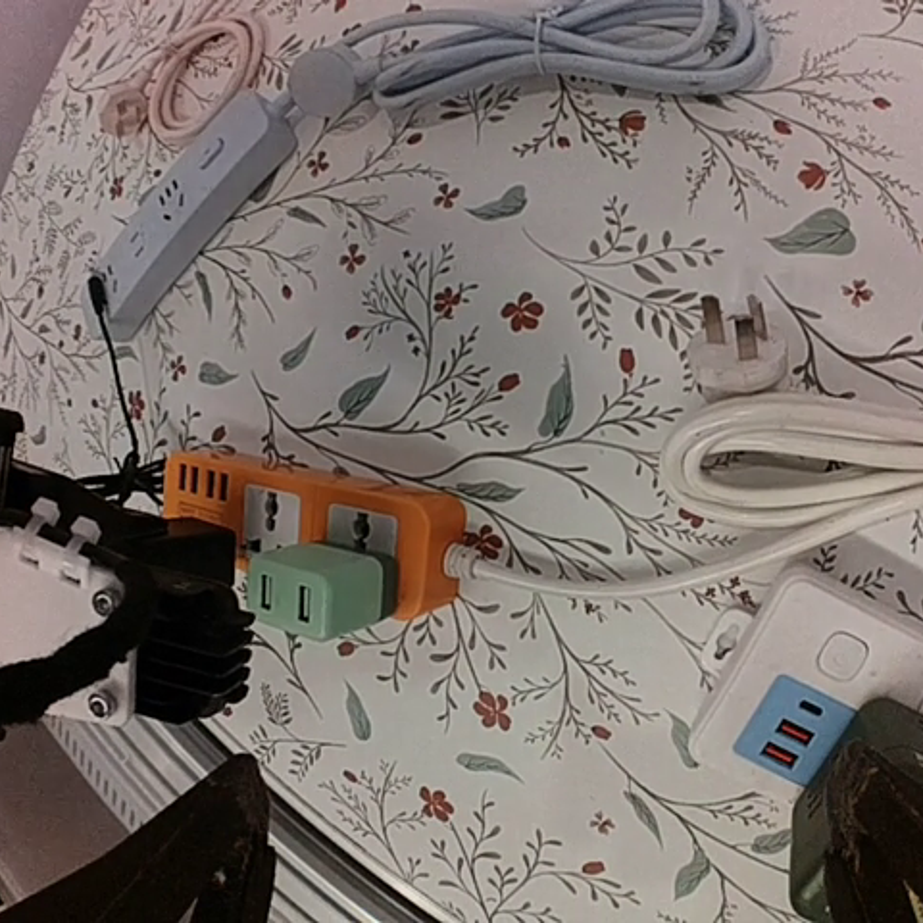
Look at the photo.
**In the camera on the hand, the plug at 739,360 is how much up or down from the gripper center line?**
0.030 m up.

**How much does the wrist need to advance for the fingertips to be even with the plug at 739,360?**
0.137 m.

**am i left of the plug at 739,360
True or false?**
True.

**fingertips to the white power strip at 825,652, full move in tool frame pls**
0.094 m to the right, 0.054 m down and 0.089 m forward.

